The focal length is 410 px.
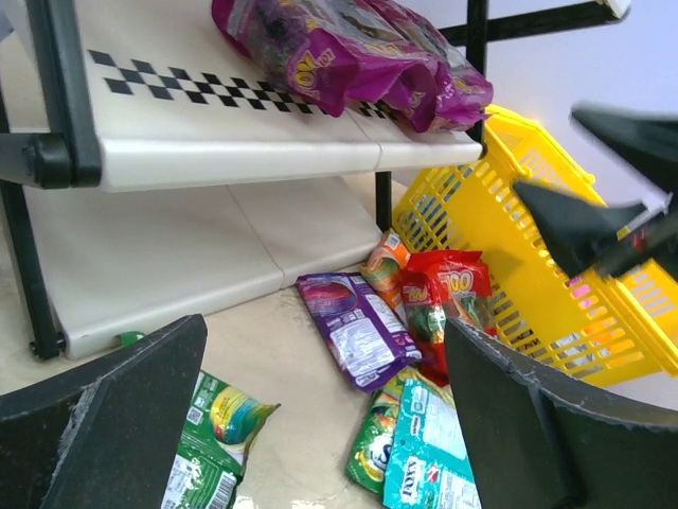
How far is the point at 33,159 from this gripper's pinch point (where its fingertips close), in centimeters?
14.8

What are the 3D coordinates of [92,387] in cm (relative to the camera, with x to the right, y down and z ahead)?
(-5.1, 2.6, 8.3)

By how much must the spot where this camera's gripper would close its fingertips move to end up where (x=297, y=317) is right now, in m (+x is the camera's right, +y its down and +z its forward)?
(-0.051, 0.047, 0.351)

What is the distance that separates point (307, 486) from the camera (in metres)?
0.386

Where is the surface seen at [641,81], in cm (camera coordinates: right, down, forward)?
(54.2, -32.4, 74.8)

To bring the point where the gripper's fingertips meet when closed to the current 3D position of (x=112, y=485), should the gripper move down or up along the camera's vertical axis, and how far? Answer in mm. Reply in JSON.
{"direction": "down", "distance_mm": 25}

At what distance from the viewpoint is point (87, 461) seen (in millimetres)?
80

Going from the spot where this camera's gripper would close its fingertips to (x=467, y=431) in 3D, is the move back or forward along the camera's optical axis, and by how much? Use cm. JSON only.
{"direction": "back", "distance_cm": 2.9}

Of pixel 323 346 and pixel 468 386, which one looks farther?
pixel 323 346

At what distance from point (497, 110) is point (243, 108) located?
20.55 inches

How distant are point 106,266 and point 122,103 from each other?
0.675 ft

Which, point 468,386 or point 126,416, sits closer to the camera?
point 126,416

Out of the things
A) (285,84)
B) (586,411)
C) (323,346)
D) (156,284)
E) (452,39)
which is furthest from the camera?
(452,39)

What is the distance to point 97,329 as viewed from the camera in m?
0.338

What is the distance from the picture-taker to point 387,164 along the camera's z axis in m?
0.380

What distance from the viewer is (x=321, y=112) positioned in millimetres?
348

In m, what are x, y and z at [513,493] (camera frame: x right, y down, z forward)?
(0.036, 0.051, 0.089)

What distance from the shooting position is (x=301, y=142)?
29.7 cm

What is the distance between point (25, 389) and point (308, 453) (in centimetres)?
36.4

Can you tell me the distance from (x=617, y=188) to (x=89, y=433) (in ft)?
3.566

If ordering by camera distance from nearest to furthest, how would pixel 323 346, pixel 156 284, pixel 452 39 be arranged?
pixel 156 284, pixel 323 346, pixel 452 39

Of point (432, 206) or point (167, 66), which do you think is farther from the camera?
point (432, 206)

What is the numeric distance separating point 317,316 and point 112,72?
1.094ft

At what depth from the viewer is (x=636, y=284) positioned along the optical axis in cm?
70.8

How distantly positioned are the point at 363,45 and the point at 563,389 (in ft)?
0.936

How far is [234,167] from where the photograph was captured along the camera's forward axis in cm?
25.4

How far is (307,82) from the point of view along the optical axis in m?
0.293
